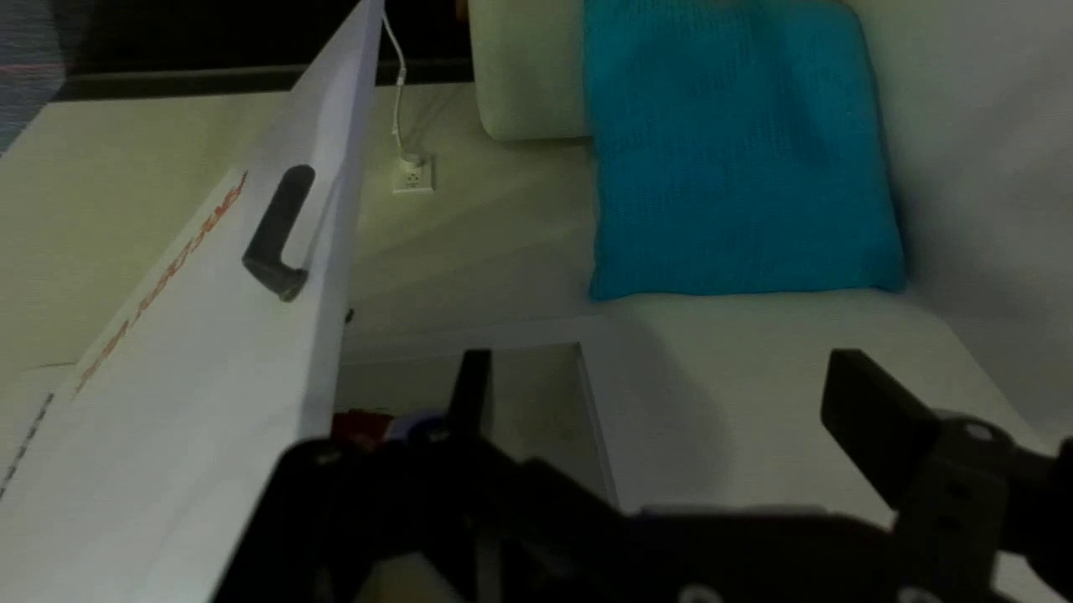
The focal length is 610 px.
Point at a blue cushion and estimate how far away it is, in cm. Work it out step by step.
Pixel: (738, 151)
Endpoints: (594, 150), (882, 142)
Apparent size = √((882 − 594)² + (150 − 142)²) = 288 px
Real size ≈ 44.9 cm
Depth = focal length × real size ÷ apparent size = 610 × 44.9 ÷ 288 = 95.1 cm
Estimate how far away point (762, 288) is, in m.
0.886
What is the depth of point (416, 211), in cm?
98.4
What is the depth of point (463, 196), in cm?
101.1
